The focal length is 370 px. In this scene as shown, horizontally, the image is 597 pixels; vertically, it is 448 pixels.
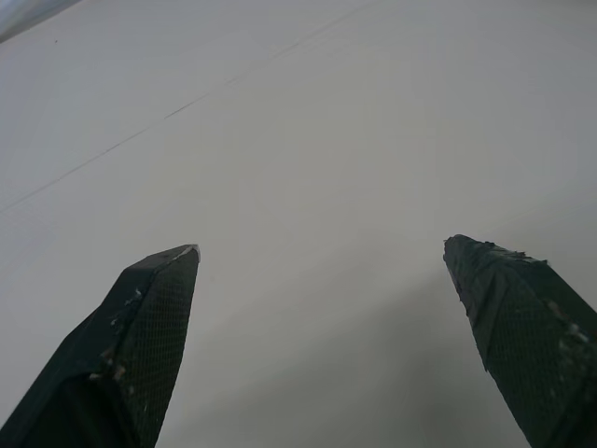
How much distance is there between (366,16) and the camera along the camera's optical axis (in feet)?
0.888

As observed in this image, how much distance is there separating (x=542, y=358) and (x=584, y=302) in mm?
12

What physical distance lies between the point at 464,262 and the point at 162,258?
0.240 ft

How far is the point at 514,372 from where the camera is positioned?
0.073 m

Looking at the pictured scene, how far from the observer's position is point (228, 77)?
0.270m

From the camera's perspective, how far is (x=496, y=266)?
77 mm

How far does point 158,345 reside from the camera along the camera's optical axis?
0.071 m

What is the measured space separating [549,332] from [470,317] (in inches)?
1.04

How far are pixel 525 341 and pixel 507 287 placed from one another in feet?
0.034

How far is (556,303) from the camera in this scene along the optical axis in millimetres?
63

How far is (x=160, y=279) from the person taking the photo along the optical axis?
7.4cm

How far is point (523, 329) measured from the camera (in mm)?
69

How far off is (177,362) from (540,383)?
73 millimetres

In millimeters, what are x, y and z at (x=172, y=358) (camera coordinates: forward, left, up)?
(79, 28, -29)

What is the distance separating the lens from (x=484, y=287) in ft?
0.271

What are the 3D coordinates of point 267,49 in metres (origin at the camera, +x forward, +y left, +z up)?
(0.277, 0.024, 0.133)

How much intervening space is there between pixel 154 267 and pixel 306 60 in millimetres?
228

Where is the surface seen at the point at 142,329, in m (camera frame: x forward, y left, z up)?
(0.065, 0.028, -0.018)
